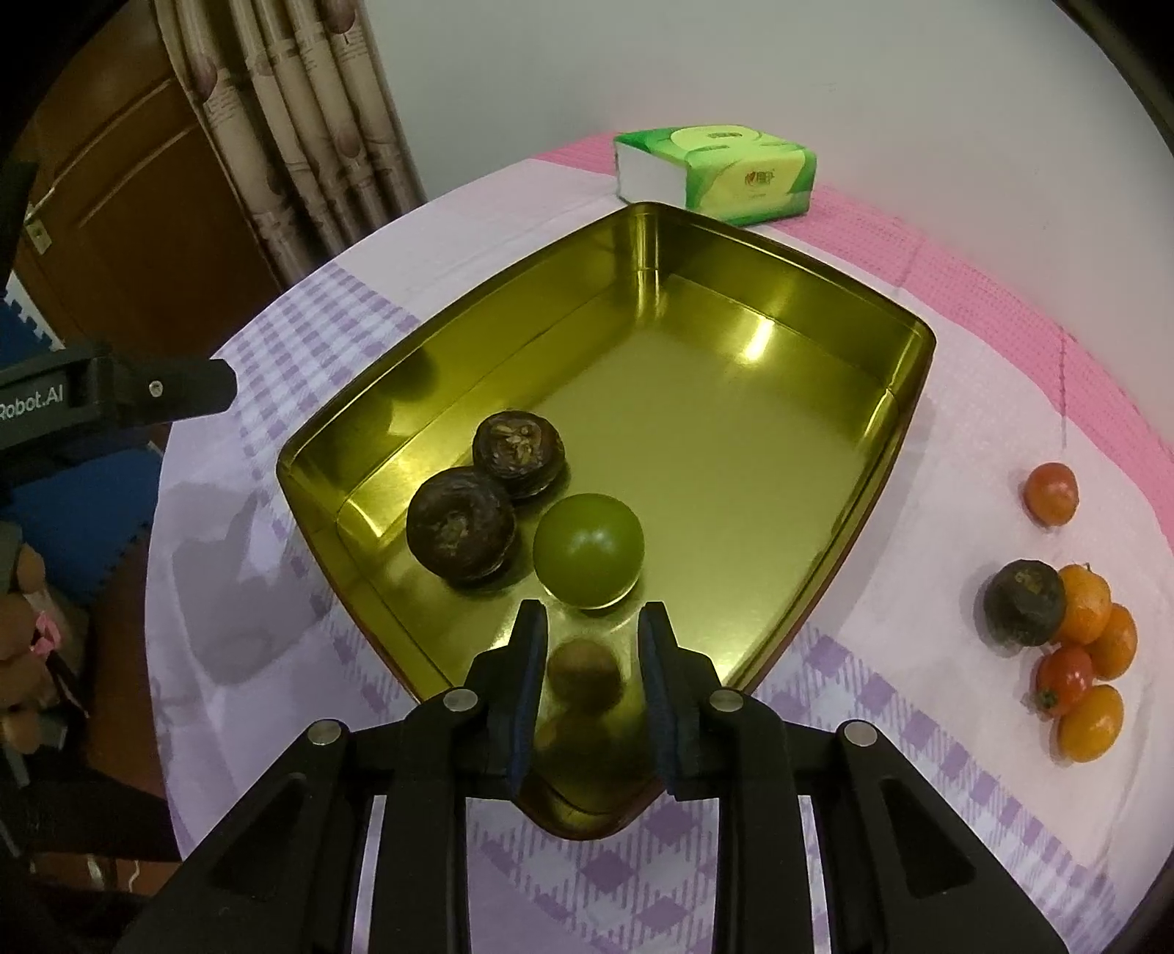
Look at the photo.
[request] What gripper opening do I need for the green round fruit at 588,549?
[A] 0.08 m [B] 0.02 m [C] 0.04 m [D] 0.01 m
[reply] C
[request] How far is the green round fruit at 588,549 from where the picture was taken?
[A] 0.13 m [B] 0.07 m
[reply] A
[request] Of the green tissue pack and the small brown fruit at 582,674, which is a longer way from the camera?
[A] the green tissue pack [B] the small brown fruit
[reply] A
